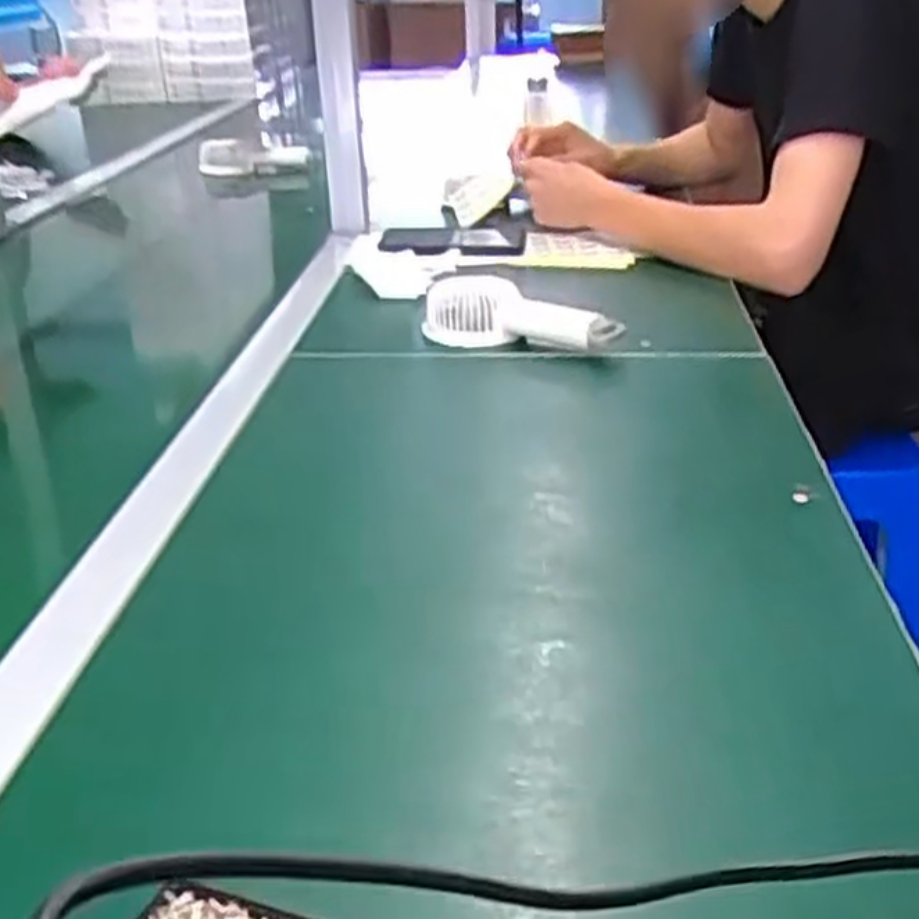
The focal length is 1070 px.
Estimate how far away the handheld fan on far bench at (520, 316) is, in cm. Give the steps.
Edge pixels: (421, 321), (624, 328)
True span ≈ 17.2 cm
Span in pixels = √((624 − 421)² + (328 − 321)²) = 203 px
Distance = focal length × true span / span in pixels = 1070 × 17.2 / 203 = 90.7 cm
